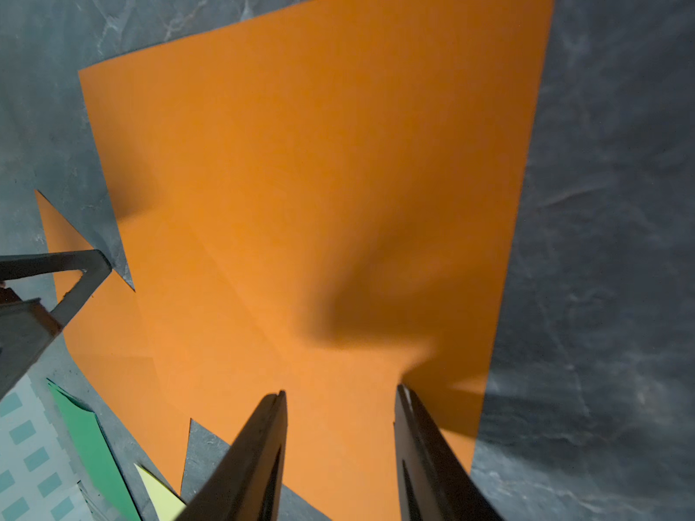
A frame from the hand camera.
- left/right shift for the top orange sheet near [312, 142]: 0.3 inches left
- the top orange sheet camera distance: 3.4 inches
